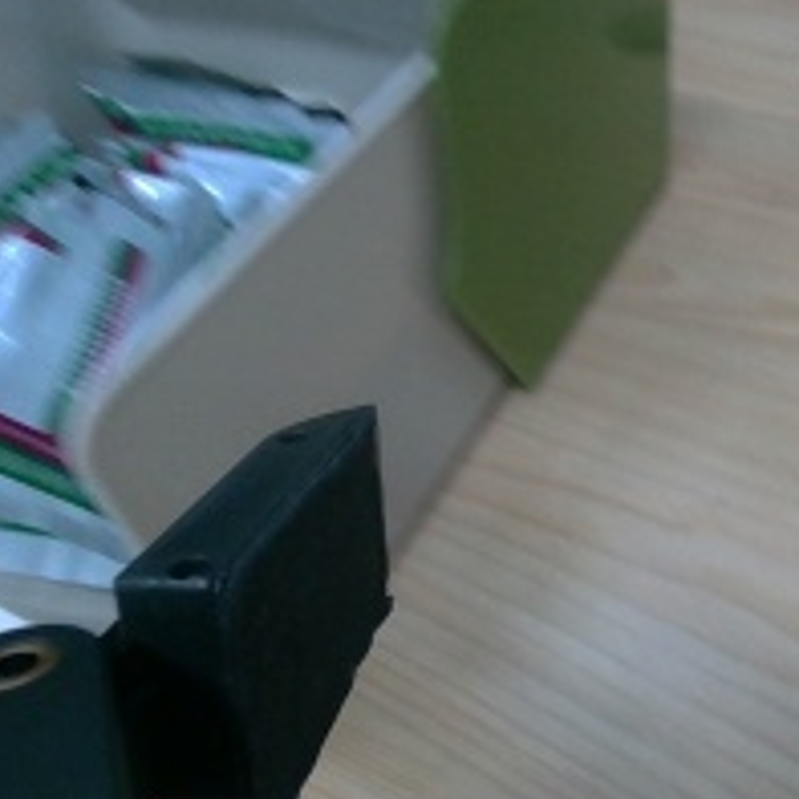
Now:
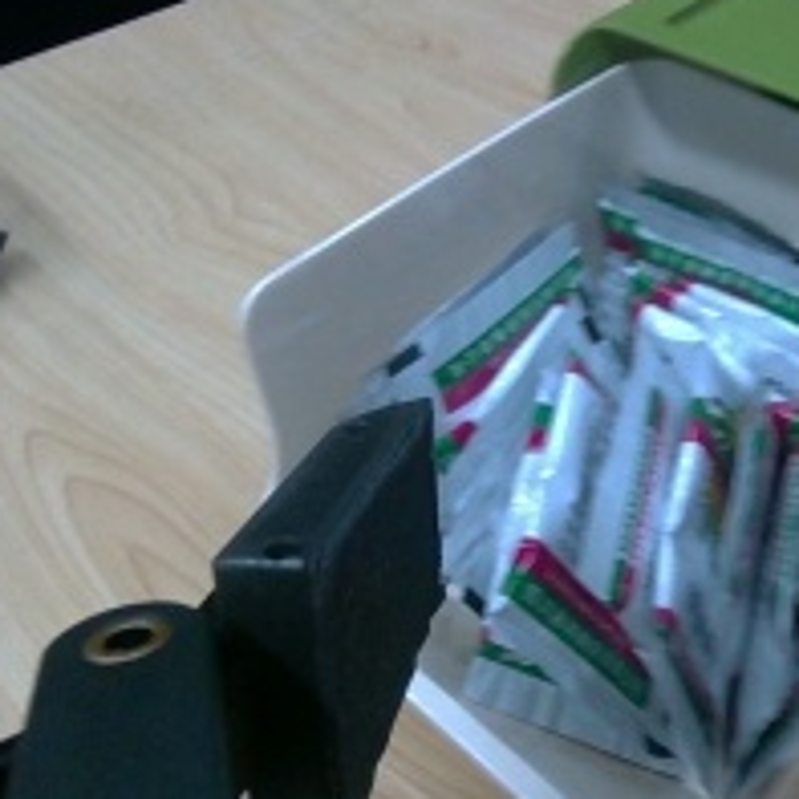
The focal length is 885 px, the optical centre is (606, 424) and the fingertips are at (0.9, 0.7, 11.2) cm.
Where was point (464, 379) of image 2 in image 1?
out of view
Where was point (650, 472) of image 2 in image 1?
[116, 317]
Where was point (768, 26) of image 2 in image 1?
out of view
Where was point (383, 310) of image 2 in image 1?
out of view
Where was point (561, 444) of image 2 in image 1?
[8, 304]
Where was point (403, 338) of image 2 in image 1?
out of view
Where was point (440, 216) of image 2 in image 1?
out of view
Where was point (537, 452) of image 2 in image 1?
out of view
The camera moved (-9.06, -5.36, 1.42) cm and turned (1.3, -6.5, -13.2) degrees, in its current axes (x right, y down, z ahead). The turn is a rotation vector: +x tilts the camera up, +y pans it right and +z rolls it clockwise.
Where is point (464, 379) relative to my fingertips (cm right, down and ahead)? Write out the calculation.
Match in image 1: out of view, so can't triangulate
Estimated depth: about 21.5 cm
Right of the camera = (x - centre x) * depth / focal length = (464 - 606) * 21.5 / 885 = -3.4 cm
Down from the camera = (y - centre y) * depth / focal length = (379 - 424) * 21.5 / 885 = -1.1 cm
From the fingertips = (right, down, depth) - fingertips = (-3.4, -1.1, 21.5) - (0.9, 0.7, 11.2) = (-4.3, -1.8, 10.3) cm
Between the fingers? no
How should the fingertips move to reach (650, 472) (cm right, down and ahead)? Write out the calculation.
Match in image 1: (116, 317)
Lens distortion: small
Corrected for the turn = (116, 317) rotated by (-1.3, 6.5, 13.2) degrees = (273, 250)
Shift in x = 273 - 650 = -377 px
Pixels from centre = 273 - 606 = -333 px
Depth = (focal length * move right - pixels from centre * move ahead) / shift = (885 * (-9.06) - (-333) * 1.42) / (-377) = (-8018.1 - (-472.86)) / (-377) = -7545.24 / (-377) = 20.0 cm
Right of the camera = (x - centre x) * depth / focal length = (650 - 606) * 20.0 / 885 = 1.0 cm
Down from the camera = (y - centre y) * depth / focal length = (472 - 424) * 20.0 / 885 = 1.1 cm
From the fingertips = (right, down, depth) - fingertips = (1.0, 1.1, 20.0) - (0.9, 0.7, 11.2) = (0.1, 0.4, 8.8) cm
Between the fingers? no
